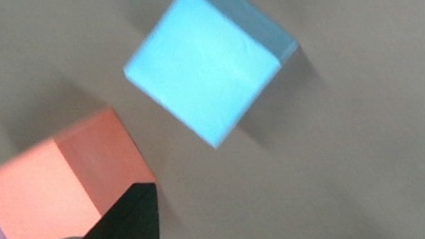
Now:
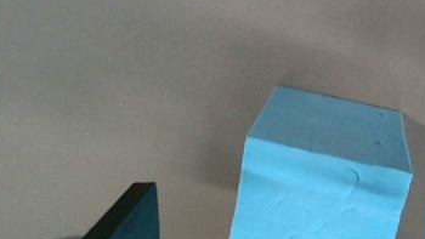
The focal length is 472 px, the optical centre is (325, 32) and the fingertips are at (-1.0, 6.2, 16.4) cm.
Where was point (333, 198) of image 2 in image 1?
[222, 56]
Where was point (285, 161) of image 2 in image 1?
[204, 17]
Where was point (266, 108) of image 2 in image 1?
out of view
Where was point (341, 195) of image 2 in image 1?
[228, 56]
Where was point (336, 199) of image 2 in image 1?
[225, 58]
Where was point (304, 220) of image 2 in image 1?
[196, 61]
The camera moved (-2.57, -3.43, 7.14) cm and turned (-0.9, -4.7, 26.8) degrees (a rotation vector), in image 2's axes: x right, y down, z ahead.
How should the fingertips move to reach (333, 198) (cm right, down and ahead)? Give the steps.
In image 1: (222, 56)
Lens distortion: small
Corrected for the turn = (222, 56) rotated by (0.9, 4.7, -26.8) degrees = (280, 83)
Parallax in y = 83 - 198 = -115 px
Pixels from centre = 83 - 32 = 51 px
Depth = (focal length · move down - pixels from centre · move ahead) / parallax = (472 · (-3.43) - 51 · 7.14) / (-115) = (-1618.96 - 364.14) / (-115) = -1983.1 / (-115) = 17.2 cm
Right of the camera = (x - centre x) · depth / focal length = (333 - 325) · 17.2 / 472 = 0.3 cm
Down from the camera = (y - centre y) · depth / focal length = (198 - 32) · 17.2 / 472 = 6.0 cm
Offset = (right, down, depth) - fingertips = (0.3, 6.0, 17.2) - (-1.0, 6.2, 16.4) = (1.3, -0.2, 0.8) cm
If I closed now, would that point be between the fingertips? maybe
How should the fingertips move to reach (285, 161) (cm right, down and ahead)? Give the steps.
In image 1: (204, 17)
Lens distortion: small
Corrected for the turn = (204, 17) rotated by (0.9, 4.7, -26.8) degrees = (248, 57)
Parallax in y = 57 - 161 = -104 px
Pixels from centre = 57 - 32 = 25 px
Depth = (focal length · move down - pixels from centre · move ahead) / parallax = (472 · (-3.43) - 25 · 7.14) / (-104) = (-1618.96 - 178.5) / (-104) = -1797.46 / (-104) = 17.3 cm
Right of the camera = (x - centre x) · depth / focal length = (285 - 325) · 17.3 / 472 = -1.5 cm
Down from the camera = (y - centre y) · depth / focal length = (161 - 32) · 17.3 / 472 = 4.7 cm
Offset = (right, down, depth) - fingertips = (-1.5, 4.7, 17.3) - (-1.0, 6.2, 16.4) = (-0.5, -1.5, 0.9) cm
If I closed now, would that point be between the fingertips? maybe
